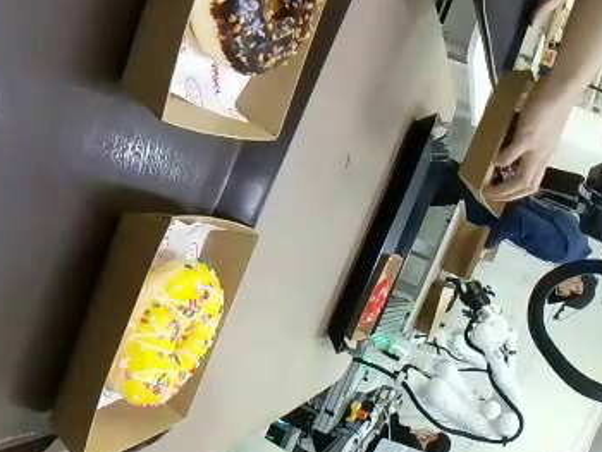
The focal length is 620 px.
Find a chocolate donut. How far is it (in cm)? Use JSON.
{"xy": [250, 24], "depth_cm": 28.2}
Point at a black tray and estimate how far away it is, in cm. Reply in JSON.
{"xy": [24, 152], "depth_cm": 23.6}
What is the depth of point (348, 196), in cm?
73.9
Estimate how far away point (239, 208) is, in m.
0.421
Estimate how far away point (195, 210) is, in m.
0.394
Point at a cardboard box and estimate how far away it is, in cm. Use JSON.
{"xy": [121, 286], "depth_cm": 30.5}
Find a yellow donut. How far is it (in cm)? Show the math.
Location: (171, 337)
Edge pixels: (142, 405), (198, 261)
Apparent span = √((198 − 142)² + (405 − 261)²) = 155 px
Real span ≈ 9.4 cm
Depth = focal length × real span / apparent span = 620 × 9.4 / 155 = 37.6 cm
